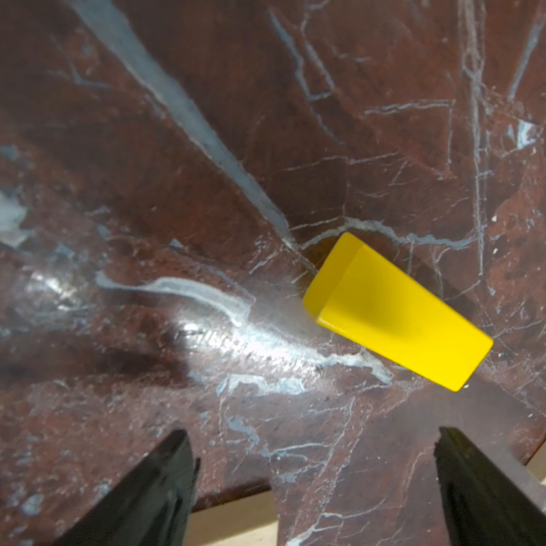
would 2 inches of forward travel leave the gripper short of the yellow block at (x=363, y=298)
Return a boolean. false
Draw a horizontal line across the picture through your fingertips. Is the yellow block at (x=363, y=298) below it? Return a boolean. false
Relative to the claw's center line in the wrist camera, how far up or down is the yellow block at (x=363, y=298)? up by 1.3 inches
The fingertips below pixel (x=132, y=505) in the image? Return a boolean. false
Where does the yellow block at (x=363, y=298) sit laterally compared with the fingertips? right by 0.7 inches
